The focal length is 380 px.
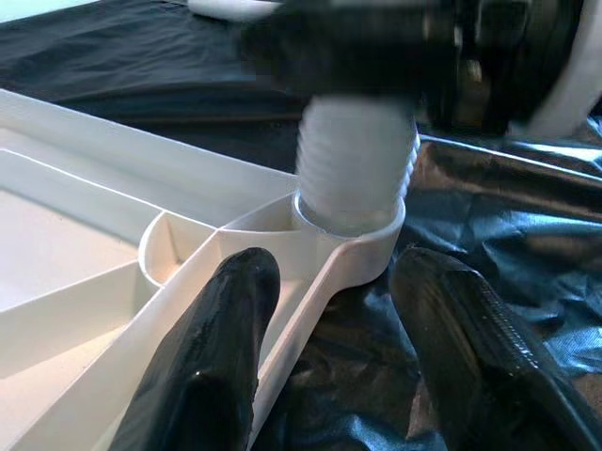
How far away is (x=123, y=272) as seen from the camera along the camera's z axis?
5.57 inches

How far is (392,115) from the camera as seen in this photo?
4.71 inches

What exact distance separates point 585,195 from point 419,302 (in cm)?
18.1

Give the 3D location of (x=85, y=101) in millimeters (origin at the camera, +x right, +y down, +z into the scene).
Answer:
(-163, -92, 277)

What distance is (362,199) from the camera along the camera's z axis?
14.5cm

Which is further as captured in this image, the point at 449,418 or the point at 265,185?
the point at 265,185

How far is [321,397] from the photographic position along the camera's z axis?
123 millimetres

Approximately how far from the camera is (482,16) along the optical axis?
3.58 inches

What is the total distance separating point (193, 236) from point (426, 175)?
0.14 metres

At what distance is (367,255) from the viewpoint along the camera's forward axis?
0.15 m

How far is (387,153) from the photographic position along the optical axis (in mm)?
131

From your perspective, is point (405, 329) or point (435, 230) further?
point (435, 230)

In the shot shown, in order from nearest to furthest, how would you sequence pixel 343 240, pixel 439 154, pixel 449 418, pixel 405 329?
pixel 449 418 → pixel 405 329 → pixel 343 240 → pixel 439 154

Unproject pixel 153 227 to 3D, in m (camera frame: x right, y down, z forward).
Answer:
(-0.062, 0.001, 0.155)

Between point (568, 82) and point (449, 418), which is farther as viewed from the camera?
point (568, 82)

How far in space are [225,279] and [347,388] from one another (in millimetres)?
70

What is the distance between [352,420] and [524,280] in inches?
3.90

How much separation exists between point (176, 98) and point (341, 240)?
0.20 m

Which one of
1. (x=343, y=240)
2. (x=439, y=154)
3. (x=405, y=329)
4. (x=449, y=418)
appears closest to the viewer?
(x=449, y=418)

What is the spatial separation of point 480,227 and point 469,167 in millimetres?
53

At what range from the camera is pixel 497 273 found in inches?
6.55

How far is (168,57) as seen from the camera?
1.112 ft

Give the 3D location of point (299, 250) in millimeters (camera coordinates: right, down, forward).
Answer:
(-3, 10, 155)
